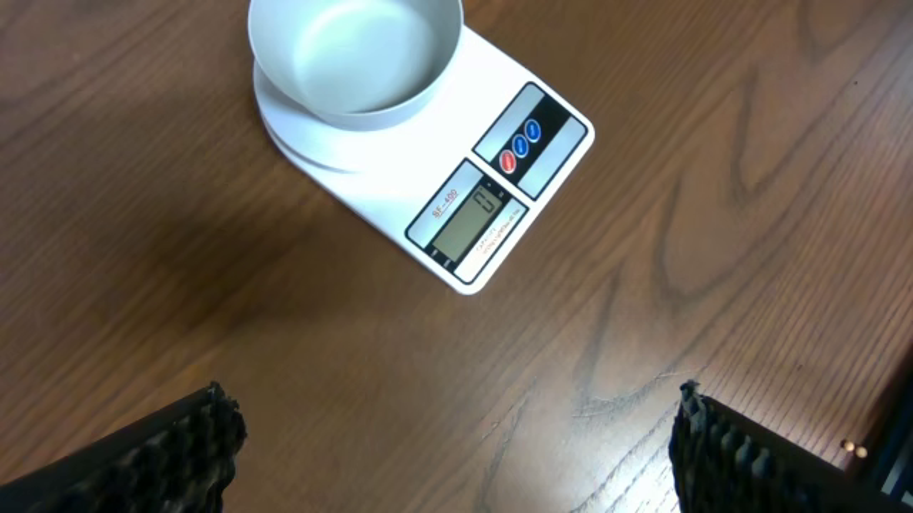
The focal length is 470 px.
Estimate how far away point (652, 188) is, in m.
0.337
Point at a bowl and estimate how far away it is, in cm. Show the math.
Position in the image: (357, 53)
Endpoints: (256, 65), (447, 65)
Span in pixels = 447 - 256 = 191 px
Actual span ≈ 10.8 cm
Distance from the camera = focal length · actual span / span in pixels = 470 · 10.8 / 191 = 26.6 cm
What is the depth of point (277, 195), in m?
0.322
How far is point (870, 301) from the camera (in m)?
0.329
